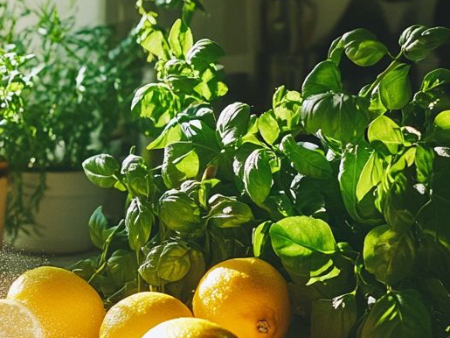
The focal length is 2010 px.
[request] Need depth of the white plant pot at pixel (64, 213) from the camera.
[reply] 1.71 m.
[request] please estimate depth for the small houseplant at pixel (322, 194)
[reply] 1.35 m.
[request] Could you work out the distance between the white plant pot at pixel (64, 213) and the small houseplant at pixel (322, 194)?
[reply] 0.39 m.
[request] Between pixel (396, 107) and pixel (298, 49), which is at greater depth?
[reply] Pixel (298, 49).
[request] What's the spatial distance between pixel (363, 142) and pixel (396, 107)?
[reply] 0.03 m.
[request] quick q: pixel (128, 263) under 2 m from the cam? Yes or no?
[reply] Yes.
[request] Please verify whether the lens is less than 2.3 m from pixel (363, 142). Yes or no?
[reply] Yes.
